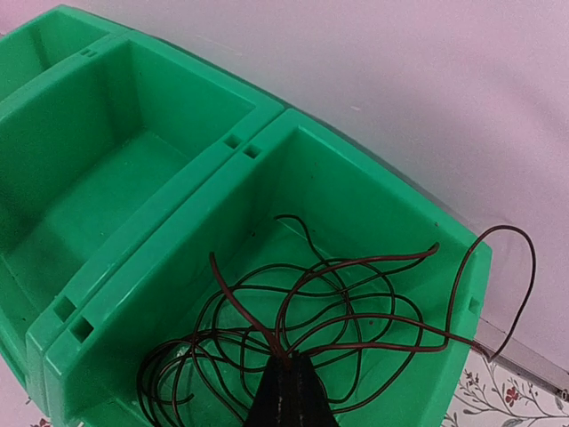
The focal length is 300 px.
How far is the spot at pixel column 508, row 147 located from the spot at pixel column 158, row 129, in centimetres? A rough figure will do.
21 cm
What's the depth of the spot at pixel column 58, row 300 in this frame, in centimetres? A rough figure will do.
7 cm
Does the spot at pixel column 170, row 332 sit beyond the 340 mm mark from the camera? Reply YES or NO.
NO
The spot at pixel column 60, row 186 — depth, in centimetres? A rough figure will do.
17 cm
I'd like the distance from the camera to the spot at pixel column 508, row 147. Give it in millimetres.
109 mm
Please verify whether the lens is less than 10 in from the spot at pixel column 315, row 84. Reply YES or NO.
YES
